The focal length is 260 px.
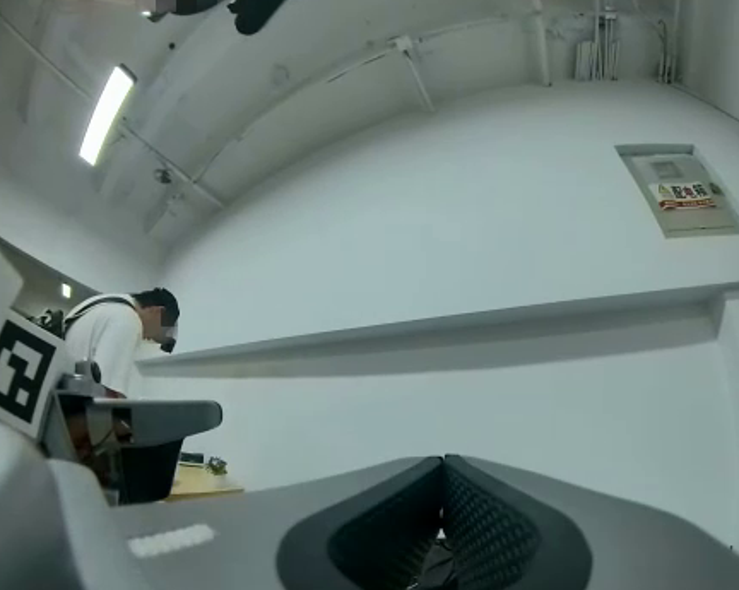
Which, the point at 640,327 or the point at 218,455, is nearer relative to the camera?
the point at 640,327

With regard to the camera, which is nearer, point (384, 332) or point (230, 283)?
point (384, 332)

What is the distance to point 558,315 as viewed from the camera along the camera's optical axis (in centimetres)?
71.6

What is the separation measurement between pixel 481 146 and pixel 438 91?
773 millimetres

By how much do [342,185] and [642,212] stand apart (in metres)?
1.51

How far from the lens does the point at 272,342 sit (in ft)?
4.33

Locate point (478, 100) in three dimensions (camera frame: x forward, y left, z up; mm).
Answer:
(1371, -605, 1277)

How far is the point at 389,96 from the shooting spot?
163.9cm

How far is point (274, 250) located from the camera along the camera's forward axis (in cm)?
162.5

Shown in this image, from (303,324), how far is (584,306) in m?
1.11

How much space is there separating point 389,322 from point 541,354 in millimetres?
555

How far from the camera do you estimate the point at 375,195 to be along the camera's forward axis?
1331 millimetres

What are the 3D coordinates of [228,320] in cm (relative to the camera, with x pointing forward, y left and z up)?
(160.1, 88.7, -14.1)

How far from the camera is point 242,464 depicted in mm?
1254

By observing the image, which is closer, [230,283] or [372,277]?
[372,277]

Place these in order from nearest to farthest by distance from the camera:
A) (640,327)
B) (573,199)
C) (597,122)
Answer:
(640,327)
(573,199)
(597,122)

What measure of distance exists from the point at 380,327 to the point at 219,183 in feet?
8.44

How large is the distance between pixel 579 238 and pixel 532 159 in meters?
0.48

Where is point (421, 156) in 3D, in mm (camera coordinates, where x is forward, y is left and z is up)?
(1305, -246, 749)

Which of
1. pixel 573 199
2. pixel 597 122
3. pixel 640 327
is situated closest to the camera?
pixel 640 327

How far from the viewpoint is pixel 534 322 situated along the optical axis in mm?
783

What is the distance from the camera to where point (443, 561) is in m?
0.39

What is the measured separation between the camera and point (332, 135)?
1985mm
